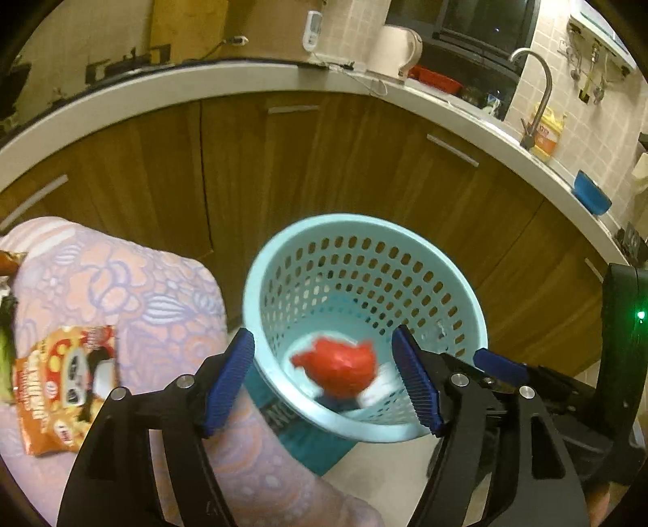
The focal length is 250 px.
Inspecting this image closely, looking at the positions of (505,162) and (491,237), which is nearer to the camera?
(505,162)

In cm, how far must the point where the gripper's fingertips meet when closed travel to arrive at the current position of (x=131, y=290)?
13.4

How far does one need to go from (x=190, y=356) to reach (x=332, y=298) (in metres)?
0.31

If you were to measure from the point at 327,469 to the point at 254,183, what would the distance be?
1.860 ft

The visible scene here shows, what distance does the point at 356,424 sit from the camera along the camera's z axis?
0.15 meters

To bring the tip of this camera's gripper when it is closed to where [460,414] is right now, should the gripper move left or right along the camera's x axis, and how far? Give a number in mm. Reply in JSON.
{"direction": "right", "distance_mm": 41}

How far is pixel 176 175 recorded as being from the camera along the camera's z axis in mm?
340

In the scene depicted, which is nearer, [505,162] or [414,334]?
[414,334]

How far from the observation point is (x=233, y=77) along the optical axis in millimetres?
279

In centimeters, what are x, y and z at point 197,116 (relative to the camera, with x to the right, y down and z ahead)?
(-19.6, -23.5, 29.7)

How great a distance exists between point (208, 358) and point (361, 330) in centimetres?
39.0

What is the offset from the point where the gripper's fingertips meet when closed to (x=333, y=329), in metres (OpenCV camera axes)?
(0.019, 0.083, 0.337)

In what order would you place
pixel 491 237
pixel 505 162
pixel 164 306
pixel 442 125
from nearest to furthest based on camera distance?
pixel 164 306 < pixel 505 162 < pixel 442 125 < pixel 491 237

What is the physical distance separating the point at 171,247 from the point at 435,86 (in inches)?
45.35

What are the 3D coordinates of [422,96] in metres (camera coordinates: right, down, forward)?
(0.230, -0.400, 0.445)

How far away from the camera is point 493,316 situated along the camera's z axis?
1.945 ft

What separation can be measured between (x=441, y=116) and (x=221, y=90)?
457 mm

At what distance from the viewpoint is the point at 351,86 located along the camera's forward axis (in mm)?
461

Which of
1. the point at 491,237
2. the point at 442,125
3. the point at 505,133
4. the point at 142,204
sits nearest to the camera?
the point at 142,204

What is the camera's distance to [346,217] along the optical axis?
318 mm

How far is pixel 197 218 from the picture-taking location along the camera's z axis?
17.07 inches

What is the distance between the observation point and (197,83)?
0.807 feet

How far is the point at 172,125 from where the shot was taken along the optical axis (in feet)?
0.90

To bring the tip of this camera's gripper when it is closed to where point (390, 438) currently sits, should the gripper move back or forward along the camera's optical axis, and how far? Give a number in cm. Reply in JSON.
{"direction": "forward", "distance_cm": 2.0}

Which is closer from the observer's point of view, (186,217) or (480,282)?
(186,217)

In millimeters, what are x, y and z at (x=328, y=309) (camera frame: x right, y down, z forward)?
(8, 73, 437)

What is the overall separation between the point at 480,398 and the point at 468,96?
1199 mm
